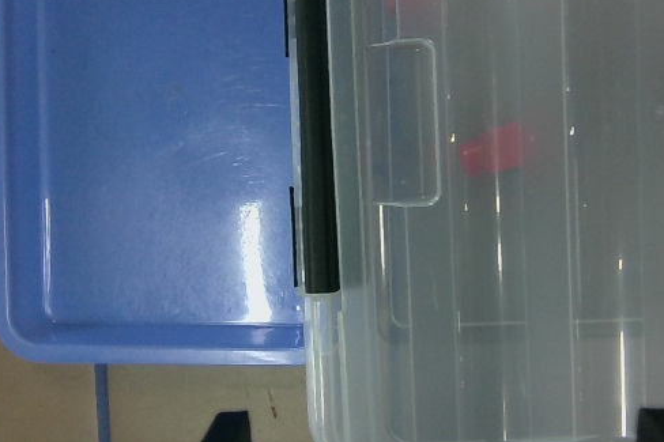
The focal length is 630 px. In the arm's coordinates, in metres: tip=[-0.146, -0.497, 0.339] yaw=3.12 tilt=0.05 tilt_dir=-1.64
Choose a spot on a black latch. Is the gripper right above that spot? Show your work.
Black latch: at (317, 120)
Going straight down, the gripper lands at: (413, 238)
Gap right in the picture ≈ -0.052 m
Gap up in the picture ≈ 0.084 m
Picture right, in the arm's axes = (cos(yaw), sin(yaw)) = (cos(3.12), sin(3.12)) = (-1.000, 0.022)
Picture up, in the arm's axes = (-sin(yaw), cos(yaw)) = (-0.022, -1.000)
Move = gap right · picture right + gap up · picture up = -0.052 · (-1.000, 0.022) + 0.084 · (-0.022, -1.000) = (0.050, -0.085) m
Target = tip + move = (-0.146, -0.497) + (0.050, -0.085) = (-0.096, -0.582) m
Distance to move = √(0.050² + (-0.085)²) = 0.099 m
Lined up (within 0.02 m)? 0.099 ≥ 0.02, so no
